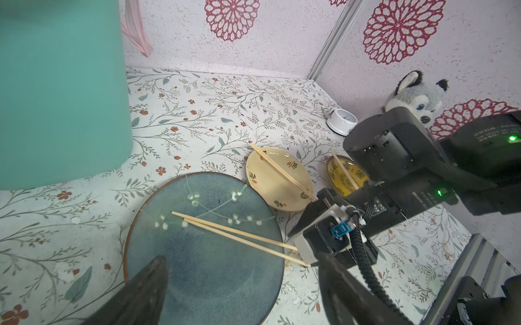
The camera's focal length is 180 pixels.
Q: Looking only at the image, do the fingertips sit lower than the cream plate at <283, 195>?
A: Yep.
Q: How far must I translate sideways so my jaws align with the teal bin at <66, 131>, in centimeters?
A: Maybe 20.3 cm left.
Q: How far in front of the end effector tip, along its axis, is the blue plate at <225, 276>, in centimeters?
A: The blue plate at <225, 276> is 8.9 cm ahead.
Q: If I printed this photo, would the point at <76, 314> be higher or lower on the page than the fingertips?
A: In the photo, the point at <76, 314> appears lower than the fingertips.
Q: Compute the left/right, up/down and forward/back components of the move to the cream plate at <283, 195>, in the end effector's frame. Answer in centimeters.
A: Go 6.9 cm right, 13.3 cm down and 23.0 cm forward.
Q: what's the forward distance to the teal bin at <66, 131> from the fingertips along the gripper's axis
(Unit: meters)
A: 0.134 m forward.
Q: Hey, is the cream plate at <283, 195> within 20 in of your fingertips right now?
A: Yep.
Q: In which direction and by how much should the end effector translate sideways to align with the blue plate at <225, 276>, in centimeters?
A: Maybe 3.0 cm left.
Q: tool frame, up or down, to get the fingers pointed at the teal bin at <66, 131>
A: In the gripper's frame, the vertical direction toward the teal bin at <66, 131> is up.
